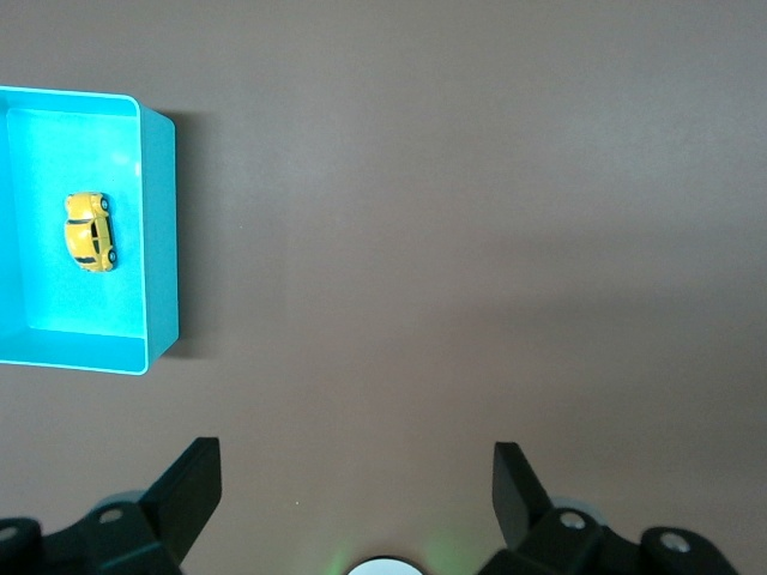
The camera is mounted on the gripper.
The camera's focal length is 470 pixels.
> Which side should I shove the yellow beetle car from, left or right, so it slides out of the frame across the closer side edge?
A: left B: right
B
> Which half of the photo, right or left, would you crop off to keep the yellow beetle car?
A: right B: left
A
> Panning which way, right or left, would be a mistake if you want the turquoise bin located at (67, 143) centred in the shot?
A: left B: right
B
